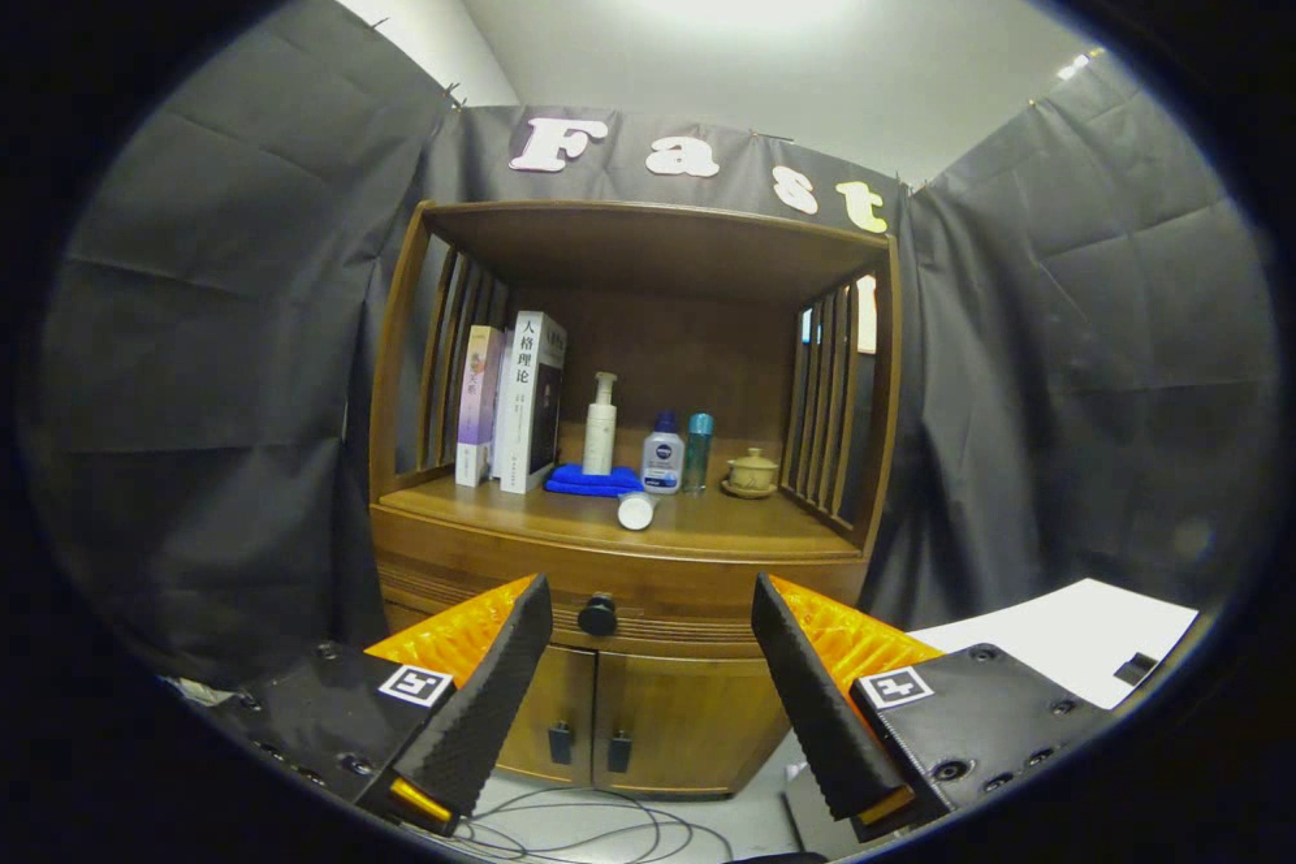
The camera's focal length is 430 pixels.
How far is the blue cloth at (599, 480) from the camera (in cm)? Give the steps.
True span ≈ 13.3 cm
Edges: (547, 477), (642, 484)
Apparent span = √((642 - 547)² + (484 - 477)²) = 95 px
Distance from the camera = focal length · true span / apparent span = 430 · 13.3 / 95 = 60.2 cm
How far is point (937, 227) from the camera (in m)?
1.19
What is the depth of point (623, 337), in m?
0.74
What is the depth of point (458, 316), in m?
0.54
